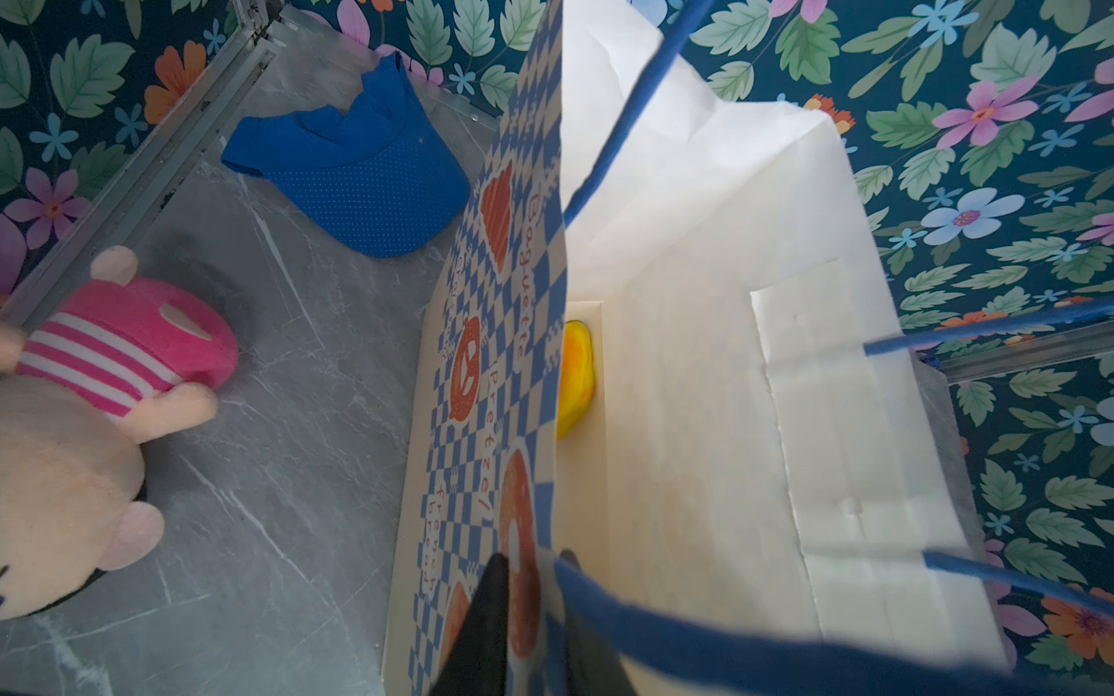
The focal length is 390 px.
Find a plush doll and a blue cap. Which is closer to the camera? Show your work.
Plush doll: at (110, 380), depth: about 21.9 cm
Blue cap: at (369, 172), depth: about 34.9 cm
Compare the depths: 21.9 < 34.9
Closer: plush doll
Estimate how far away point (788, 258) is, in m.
0.18
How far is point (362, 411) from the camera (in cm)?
32.4
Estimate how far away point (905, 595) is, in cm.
14.4
